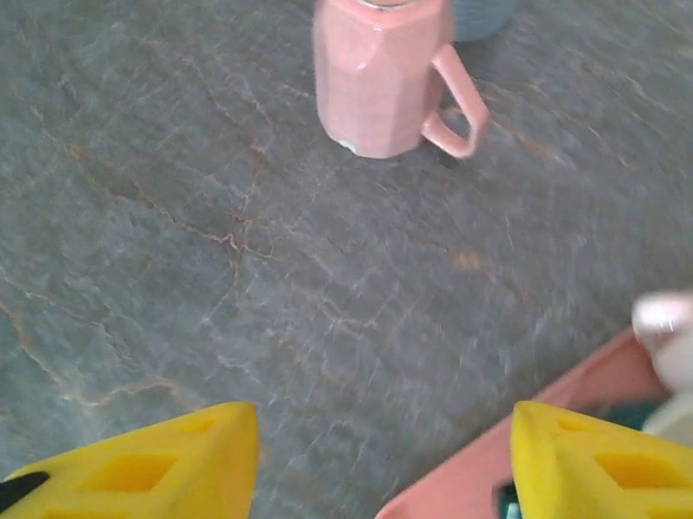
Prompt: Is the gripper lined up with the handle at 445,62 to within 49 millimetres?
Response: No

Prompt: gripper has to go left to reach the pink tray at 451,503?
Response: No

Prompt: I need the approach-axis distance from the fingertips to the handle at 445,62. No need to be exact. Tell me briefly.
Response: Roughly 197 millimetres.

Prompt: Which direction along each gripper axis, and how far, to get the fingertips on the pink mug at 387,59? No need to be exact. Reply in plain English.
Response: 2 millimetres to the right, 57 millimetres up and 183 millimetres forward, relative to the hand.

Prompt: Along the approach direction, how far must the gripper still advance to reach the pink tray at 451,503? No need to be exact. Tell me briefly.
Response: Close to 97 millimetres.

